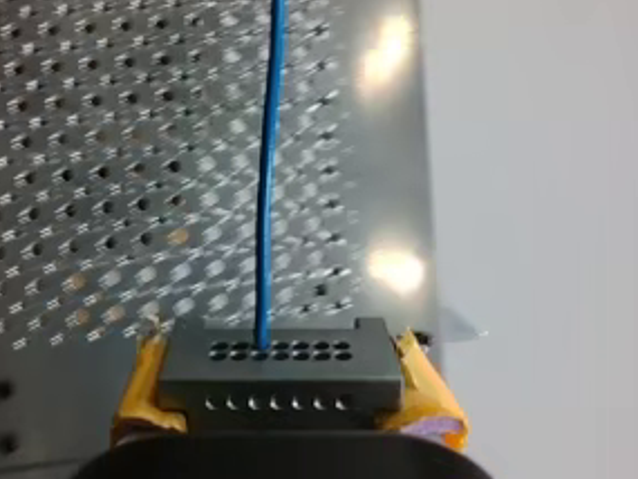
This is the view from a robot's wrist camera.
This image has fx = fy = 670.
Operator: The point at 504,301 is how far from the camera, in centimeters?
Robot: 44.4
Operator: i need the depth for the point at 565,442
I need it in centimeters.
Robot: 46.6
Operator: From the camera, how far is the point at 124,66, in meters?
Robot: 0.378
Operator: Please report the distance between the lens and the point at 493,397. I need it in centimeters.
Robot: 45.2
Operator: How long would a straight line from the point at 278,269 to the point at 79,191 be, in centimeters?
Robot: 12.1
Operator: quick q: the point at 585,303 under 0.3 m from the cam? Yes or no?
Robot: no
